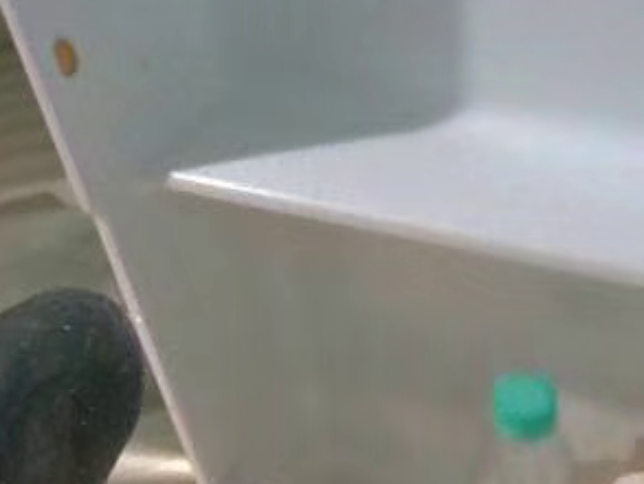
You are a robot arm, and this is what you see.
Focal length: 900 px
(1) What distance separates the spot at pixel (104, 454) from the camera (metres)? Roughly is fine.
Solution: 0.09 m
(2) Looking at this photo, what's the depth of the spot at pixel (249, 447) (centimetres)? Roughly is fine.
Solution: 52 cm
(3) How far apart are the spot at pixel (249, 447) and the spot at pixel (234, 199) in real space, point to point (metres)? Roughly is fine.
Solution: 0.19 m
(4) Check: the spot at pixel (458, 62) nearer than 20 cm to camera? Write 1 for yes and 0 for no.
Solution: 0
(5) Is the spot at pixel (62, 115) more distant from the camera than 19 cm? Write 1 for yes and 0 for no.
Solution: 1
